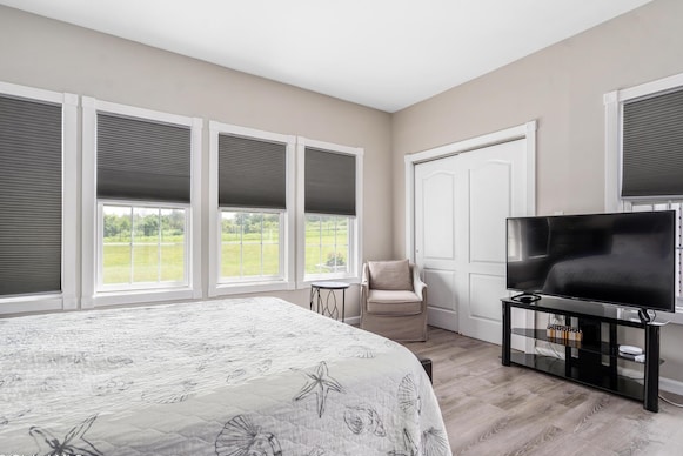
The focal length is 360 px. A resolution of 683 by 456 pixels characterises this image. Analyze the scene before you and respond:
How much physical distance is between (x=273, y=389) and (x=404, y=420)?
50cm

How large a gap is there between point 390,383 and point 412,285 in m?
3.29

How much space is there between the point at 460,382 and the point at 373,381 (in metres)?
1.95

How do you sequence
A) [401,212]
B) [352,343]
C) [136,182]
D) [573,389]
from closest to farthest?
1. [352,343]
2. [573,389]
3. [136,182]
4. [401,212]

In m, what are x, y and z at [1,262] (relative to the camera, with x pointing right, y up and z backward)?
(-2.64, -0.27, -2.76)

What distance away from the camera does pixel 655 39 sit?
2.77 metres

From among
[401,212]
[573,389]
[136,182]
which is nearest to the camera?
[573,389]

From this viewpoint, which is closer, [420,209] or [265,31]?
[265,31]

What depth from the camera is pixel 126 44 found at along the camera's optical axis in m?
3.27

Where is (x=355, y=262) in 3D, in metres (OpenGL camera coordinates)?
(0.19, -0.46, -4.78)

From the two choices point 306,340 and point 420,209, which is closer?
point 306,340

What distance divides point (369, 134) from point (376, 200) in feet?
2.97

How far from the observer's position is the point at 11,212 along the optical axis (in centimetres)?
279

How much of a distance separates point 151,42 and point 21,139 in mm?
1365

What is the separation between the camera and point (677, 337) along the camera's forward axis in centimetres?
265

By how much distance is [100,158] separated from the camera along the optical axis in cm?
315

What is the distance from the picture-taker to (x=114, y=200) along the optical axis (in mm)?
3207

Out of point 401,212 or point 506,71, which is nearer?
point 506,71

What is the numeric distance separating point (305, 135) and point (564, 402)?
3.57 m

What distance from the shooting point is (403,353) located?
1.40 m

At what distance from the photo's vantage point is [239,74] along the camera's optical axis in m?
3.88

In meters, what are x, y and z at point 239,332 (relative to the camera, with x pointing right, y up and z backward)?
(-0.48, -0.49, -1.69)

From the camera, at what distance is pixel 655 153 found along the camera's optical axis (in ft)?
9.02
